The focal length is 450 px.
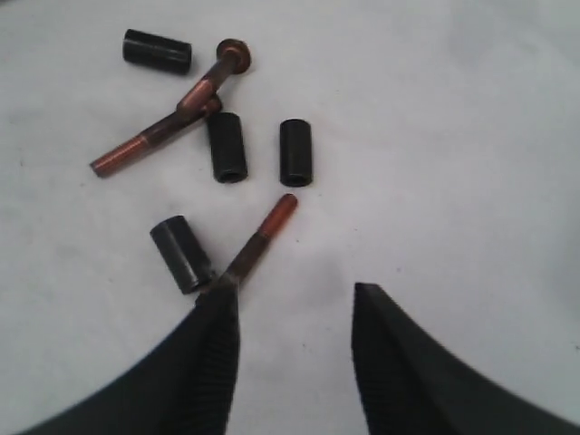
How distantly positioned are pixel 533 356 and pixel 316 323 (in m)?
0.121

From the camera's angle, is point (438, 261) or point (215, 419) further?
point (438, 261)

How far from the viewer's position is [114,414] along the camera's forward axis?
63 mm

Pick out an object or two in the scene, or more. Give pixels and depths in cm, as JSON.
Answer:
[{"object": "copper bolt", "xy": [261, 241], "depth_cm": 22.9}]

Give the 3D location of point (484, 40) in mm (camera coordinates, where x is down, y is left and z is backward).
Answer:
(-111, -136, -318)

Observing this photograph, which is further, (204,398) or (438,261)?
(438,261)

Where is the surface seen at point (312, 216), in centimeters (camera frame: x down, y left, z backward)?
(1.0, -1.2, -24.9)

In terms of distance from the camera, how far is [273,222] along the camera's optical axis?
9.25 inches

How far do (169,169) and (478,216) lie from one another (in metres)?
0.181

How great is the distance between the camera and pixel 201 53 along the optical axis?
0.886ft

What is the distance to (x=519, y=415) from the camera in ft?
0.205

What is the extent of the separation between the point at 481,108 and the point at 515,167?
44 millimetres

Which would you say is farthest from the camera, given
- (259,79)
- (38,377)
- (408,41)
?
(408,41)

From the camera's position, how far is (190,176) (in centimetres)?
24.3

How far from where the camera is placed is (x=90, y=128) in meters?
0.241

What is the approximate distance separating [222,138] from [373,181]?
0.301 ft

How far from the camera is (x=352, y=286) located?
0.239 metres

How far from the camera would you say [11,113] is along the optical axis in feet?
0.770
